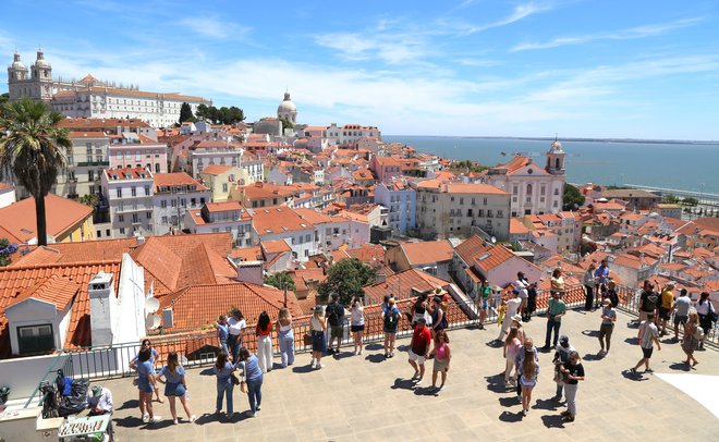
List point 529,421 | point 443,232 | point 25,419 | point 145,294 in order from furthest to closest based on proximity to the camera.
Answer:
1. point 443,232
2. point 145,294
3. point 529,421
4. point 25,419

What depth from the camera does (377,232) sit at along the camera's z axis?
70875 millimetres

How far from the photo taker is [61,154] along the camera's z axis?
876 inches

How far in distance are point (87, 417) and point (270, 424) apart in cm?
273

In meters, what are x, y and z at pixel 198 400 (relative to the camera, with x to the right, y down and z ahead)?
(-2.88, 3.21, 9.09)

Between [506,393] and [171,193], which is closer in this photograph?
[506,393]

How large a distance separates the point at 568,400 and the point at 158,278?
57.3ft

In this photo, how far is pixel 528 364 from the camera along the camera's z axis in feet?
28.3

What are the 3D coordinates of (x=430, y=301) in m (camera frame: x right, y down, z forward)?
(1.63, 1.83, 11.64)

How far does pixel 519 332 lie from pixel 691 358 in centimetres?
434

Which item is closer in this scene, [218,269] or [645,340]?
[645,340]

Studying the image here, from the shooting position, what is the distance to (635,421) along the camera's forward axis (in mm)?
8656

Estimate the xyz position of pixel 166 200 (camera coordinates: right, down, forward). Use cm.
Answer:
(-2241, -234, 5888)

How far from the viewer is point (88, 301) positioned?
10.7 metres

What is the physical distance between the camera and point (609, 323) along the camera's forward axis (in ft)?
36.0

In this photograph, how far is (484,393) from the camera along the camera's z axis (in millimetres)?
9492

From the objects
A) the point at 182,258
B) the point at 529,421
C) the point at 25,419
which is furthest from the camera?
the point at 182,258

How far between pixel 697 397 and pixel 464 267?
21584mm

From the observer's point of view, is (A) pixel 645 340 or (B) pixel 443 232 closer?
(A) pixel 645 340

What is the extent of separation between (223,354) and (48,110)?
778 inches

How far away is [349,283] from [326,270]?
1210 centimetres

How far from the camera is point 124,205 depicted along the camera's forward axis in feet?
187

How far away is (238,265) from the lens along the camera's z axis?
1006 inches
